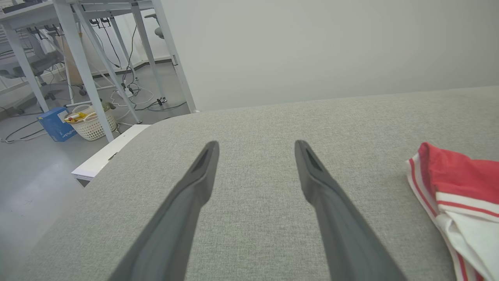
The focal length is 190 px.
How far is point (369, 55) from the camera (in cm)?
56.6
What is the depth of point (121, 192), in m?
0.283
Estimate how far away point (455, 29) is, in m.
0.497
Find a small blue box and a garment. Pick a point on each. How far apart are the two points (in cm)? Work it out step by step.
Small blue box: pixel (59, 130), depth ≈ 128.3 cm
Garment: pixel (453, 180), depth ≈ 17.1 cm
Offset across the image ≈ 153.6 cm
Depth offset = 128.3 - 17.1 = 111.2 cm
Straight-line distance = sqrt(offset across the image^2 + depth offset^2) = sqrt(153.6^2 + 111.2^2) = 189.6 cm
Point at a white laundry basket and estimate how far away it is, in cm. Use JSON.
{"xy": [87, 127], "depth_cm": 117.3}
